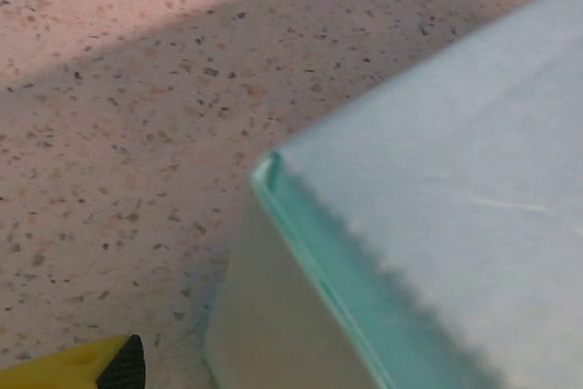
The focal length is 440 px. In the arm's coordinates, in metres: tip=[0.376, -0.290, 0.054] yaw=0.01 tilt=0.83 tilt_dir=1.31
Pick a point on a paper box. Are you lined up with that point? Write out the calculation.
Paper box: at (423, 266)
Going straight down, the gripper lands at: (229, 357)
Offset right in the picture ≈ 0.008 m
Offset up in the picture ≈ 0.012 m
Picture right, in the arm's axes = (cos(yaw), sin(yaw)) = (cos(0.01), sin(0.01)) = (1.000, 0.010)
Picture up, in the arm's axes = (-sin(yaw), cos(yaw)) = (-0.010, 1.000)
Move = offset right × picture right + offset up × picture up = 0.008 × (1.000, 0.010) + 0.012 × (-0.010, 1.000) = (0.008, 0.012) m
New position = tip + move = (0.376, -0.290) + (0.008, 0.012) = (0.384, -0.278) m
Distance to move = √(0.008² + 0.012²) = 0.014 m
Lined up (within 0.02 m)? 0.014 < 0.02, so yes
